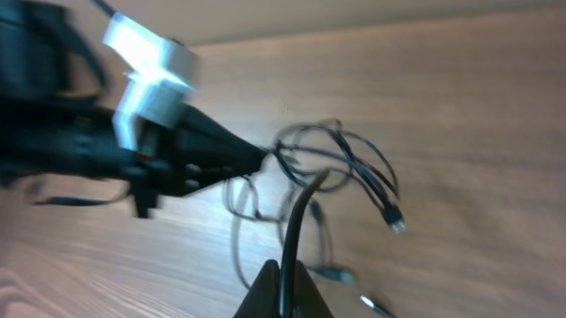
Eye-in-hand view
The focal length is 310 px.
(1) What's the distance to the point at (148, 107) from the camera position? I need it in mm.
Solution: About 198 millimetres from the camera.
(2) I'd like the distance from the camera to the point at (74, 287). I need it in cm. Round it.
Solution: 56 centimetres, roughly.
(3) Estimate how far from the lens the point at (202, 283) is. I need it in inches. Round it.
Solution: I'd say 18 inches.
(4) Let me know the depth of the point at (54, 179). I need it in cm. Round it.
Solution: That's 71 centimetres.
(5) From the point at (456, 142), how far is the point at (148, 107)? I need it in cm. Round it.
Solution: ~37 centimetres
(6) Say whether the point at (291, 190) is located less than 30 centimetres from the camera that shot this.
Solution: Nope.
